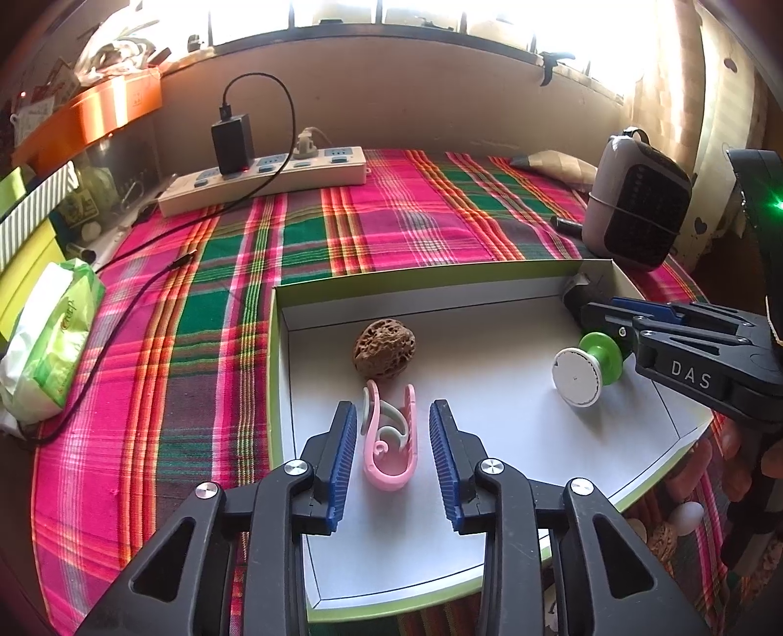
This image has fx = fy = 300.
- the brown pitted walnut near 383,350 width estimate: 3.1 centimeters.
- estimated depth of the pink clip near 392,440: 11.9 centimeters.
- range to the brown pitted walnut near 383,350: 13.3 centimeters.
